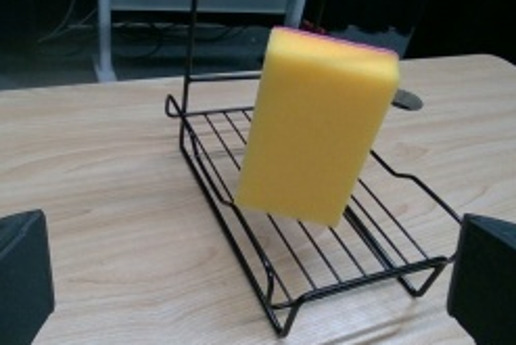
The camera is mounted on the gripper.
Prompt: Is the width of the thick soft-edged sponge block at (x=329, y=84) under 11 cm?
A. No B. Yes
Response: B

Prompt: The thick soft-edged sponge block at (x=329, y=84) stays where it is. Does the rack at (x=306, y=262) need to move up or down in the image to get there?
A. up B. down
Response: A

